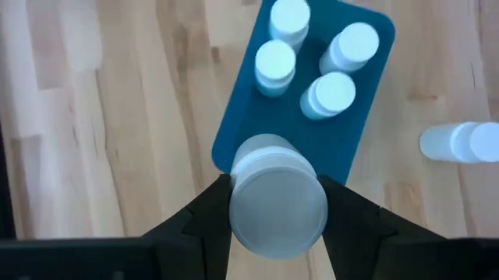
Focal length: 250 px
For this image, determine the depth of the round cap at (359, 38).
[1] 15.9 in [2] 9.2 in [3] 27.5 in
2
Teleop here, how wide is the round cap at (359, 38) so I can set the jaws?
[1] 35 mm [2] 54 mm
1
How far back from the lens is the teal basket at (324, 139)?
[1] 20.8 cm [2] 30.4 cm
2
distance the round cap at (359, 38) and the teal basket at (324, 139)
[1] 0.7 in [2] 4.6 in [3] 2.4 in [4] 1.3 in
2
